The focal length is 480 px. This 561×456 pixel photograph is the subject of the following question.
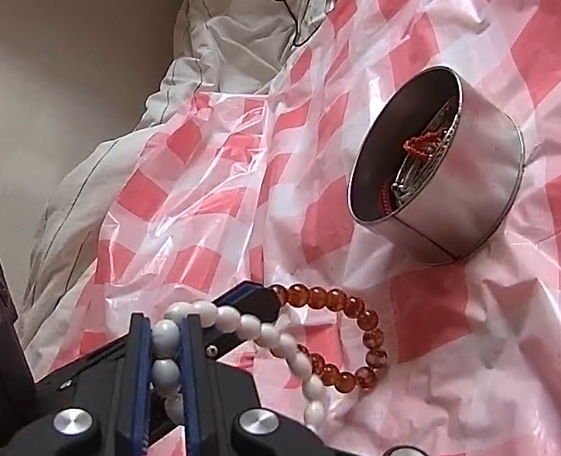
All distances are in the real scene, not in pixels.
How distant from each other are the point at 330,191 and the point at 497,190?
18.1cm

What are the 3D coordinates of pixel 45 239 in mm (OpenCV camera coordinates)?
(-325, 18, 604)

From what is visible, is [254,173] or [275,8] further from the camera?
[275,8]

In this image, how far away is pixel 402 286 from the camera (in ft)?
0.877

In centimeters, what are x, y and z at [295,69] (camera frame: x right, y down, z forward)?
(2.9, -22.5, 66.0)

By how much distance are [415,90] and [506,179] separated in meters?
0.085

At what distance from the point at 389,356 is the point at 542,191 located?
118mm

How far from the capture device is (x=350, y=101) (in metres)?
0.419

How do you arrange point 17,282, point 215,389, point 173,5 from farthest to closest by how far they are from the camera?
point 173,5 > point 17,282 > point 215,389

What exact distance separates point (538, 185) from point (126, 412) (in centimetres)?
19.8

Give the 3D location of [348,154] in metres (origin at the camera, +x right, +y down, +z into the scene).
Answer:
(0.056, -0.058, 0.376)

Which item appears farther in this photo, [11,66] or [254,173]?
[11,66]

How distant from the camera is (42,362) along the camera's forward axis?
511 millimetres

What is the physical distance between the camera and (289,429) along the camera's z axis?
77 millimetres

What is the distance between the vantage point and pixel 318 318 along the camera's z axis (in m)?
0.355

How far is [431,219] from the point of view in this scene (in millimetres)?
223

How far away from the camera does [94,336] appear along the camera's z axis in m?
0.485

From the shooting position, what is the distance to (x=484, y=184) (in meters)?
0.214

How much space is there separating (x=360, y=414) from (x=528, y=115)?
0.591 ft

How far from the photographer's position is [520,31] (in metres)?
0.241

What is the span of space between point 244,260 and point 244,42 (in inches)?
19.27

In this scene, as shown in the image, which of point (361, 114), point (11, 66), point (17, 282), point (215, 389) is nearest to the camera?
point (215, 389)
